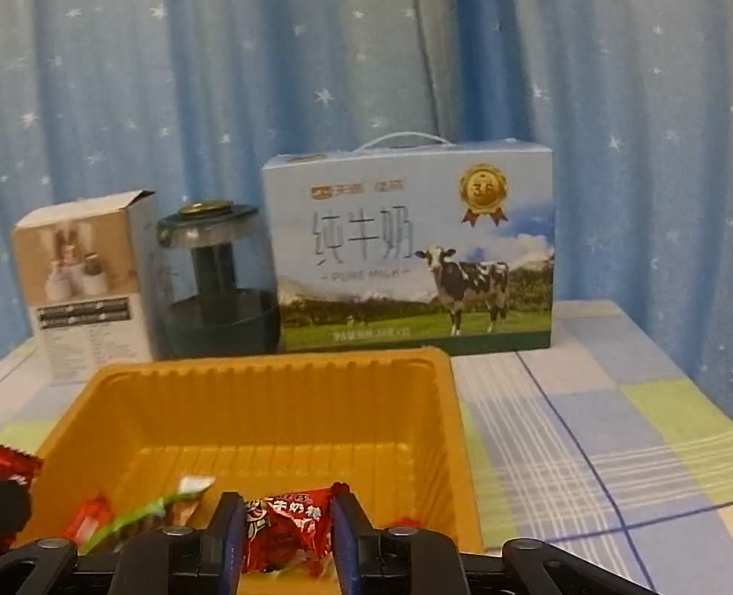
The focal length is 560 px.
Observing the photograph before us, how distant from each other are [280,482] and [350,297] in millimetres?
217

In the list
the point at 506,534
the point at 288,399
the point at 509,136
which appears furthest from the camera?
the point at 509,136

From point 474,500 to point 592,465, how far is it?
16.4cm

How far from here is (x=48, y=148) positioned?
90.2 cm

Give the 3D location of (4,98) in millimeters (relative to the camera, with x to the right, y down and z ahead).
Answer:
(-668, -408, 877)

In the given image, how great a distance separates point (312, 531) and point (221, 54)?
787mm

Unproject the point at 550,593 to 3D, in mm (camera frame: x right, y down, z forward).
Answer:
(28, 41, 70)

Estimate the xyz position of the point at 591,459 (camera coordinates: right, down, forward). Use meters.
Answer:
(0.173, 0.116, 0.392)

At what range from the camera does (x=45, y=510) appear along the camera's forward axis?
0.296 metres

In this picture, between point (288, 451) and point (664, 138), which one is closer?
point (288, 451)

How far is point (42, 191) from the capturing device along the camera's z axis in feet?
3.061

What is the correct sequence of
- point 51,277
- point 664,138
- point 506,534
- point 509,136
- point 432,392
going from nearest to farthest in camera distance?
1. point 506,534
2. point 432,392
3. point 51,277
4. point 664,138
5. point 509,136

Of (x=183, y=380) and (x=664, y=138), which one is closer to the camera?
(x=183, y=380)

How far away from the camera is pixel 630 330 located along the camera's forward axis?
0.606 m

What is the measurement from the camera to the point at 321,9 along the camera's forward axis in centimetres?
76.9

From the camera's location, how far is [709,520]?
12.31 inches

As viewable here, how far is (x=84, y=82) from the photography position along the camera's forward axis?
84.9cm

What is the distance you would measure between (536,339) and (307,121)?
1.579 feet

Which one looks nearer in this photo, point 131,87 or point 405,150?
point 405,150

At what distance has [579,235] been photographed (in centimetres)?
72.6

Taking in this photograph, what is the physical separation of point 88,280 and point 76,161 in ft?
1.642

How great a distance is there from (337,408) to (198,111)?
60.5cm

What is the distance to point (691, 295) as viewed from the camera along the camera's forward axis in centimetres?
69.7
